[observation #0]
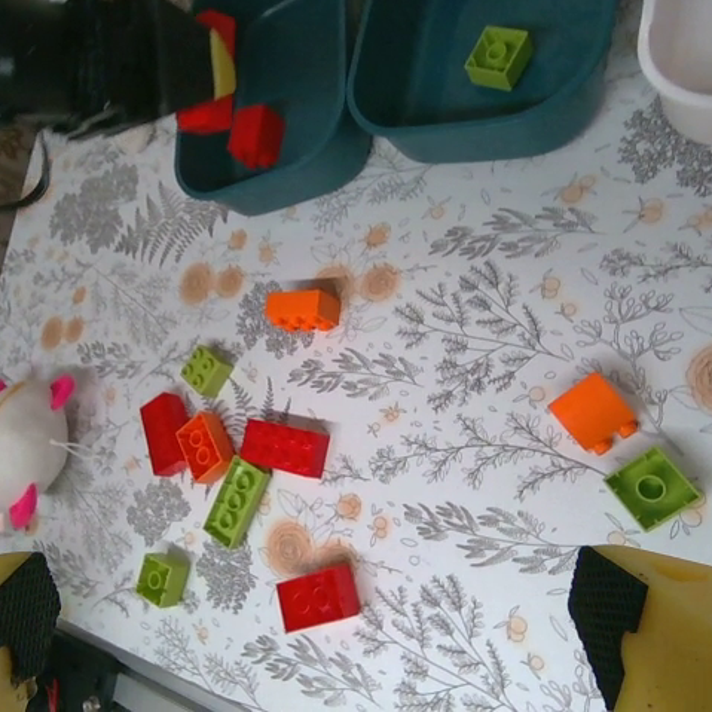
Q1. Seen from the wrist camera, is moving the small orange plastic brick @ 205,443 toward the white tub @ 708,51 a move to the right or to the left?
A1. right

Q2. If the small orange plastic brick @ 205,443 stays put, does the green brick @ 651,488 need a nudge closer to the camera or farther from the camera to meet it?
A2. farther

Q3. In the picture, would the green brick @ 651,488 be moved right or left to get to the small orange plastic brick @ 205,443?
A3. left

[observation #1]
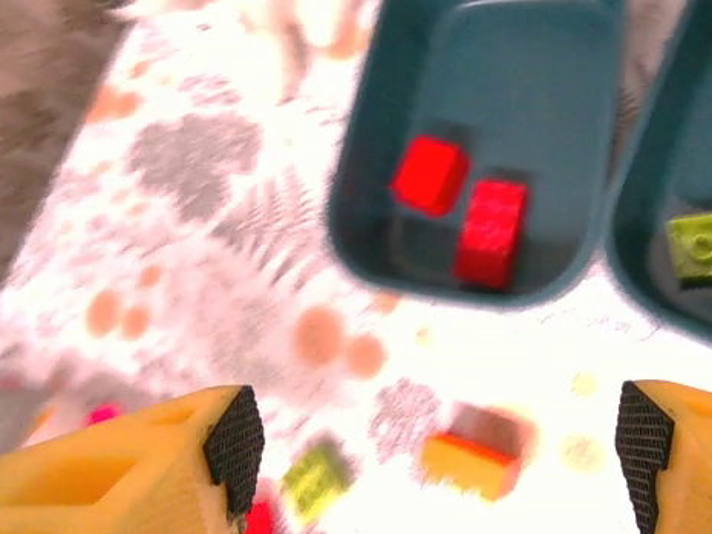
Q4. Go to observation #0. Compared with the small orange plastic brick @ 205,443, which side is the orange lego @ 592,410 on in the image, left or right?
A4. right

